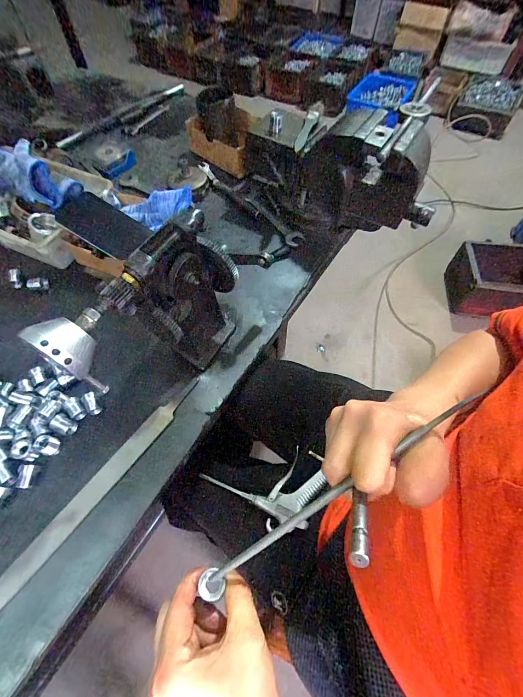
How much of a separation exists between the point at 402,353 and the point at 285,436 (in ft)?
2.660

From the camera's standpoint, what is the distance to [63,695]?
24.90 inches

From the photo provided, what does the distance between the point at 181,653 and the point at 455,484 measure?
230 mm

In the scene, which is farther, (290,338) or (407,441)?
(290,338)

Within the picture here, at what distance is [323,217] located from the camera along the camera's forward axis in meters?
0.546

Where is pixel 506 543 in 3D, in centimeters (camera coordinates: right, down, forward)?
(15.8, 12.6, 20.0)

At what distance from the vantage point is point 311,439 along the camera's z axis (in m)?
0.493

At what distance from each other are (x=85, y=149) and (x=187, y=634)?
79.9 centimetres

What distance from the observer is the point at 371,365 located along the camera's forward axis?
1.117m

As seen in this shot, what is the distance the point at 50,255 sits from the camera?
0.479 m

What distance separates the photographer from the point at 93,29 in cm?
85.9

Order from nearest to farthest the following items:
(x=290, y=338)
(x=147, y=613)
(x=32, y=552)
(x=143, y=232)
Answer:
(x=32, y=552) < (x=143, y=232) < (x=147, y=613) < (x=290, y=338)

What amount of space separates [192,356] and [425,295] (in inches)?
45.91

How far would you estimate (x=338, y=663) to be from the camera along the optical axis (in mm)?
324

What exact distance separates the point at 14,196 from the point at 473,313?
137.6 centimetres

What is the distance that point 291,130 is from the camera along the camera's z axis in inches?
20.80

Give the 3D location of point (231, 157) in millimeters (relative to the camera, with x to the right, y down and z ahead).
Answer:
(-58, -371, 601)

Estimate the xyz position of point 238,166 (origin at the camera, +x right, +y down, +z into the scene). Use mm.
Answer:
(-46, -358, 608)

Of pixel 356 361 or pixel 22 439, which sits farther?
pixel 356 361

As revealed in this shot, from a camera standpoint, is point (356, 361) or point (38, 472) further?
point (356, 361)

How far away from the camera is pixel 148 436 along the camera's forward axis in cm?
36.6

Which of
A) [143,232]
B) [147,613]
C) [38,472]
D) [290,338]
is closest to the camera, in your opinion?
[38,472]

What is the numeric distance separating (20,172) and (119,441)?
17.64 inches
